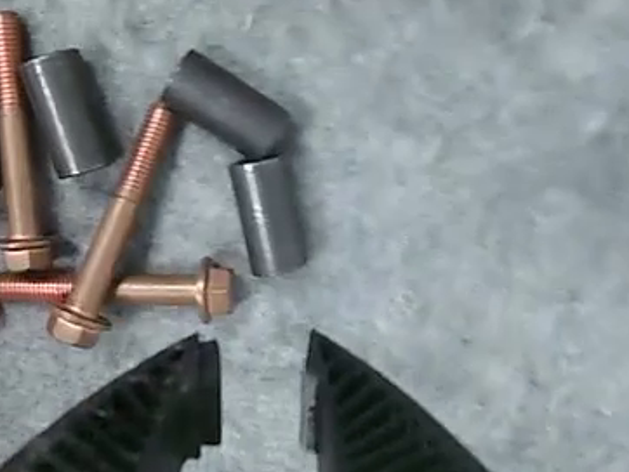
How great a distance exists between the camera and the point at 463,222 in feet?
0.798

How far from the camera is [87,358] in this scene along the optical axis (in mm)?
249

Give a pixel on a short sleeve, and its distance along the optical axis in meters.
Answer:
[270,212], 0.225 meters

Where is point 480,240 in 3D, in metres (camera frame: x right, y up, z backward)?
(0.051, -0.001, -0.244)

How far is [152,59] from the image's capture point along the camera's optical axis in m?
0.231

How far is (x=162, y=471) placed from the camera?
0.349ft

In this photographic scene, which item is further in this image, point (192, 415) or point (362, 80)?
point (362, 80)

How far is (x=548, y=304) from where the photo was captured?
0.819 feet

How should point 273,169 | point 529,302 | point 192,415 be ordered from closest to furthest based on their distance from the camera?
point 192,415
point 273,169
point 529,302

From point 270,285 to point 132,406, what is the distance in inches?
5.30

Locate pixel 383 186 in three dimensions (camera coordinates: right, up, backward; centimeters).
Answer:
(2.1, 1.5, -24.0)

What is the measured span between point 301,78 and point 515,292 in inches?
3.66

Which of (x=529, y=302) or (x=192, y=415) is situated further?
(x=529, y=302)

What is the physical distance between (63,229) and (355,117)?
0.315 feet

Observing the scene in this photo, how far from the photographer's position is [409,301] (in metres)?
0.247

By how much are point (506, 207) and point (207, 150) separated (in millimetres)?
92

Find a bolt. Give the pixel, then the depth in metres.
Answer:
(131, 288), 0.234 metres

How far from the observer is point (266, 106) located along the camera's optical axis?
0.221 m

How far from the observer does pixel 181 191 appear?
239mm
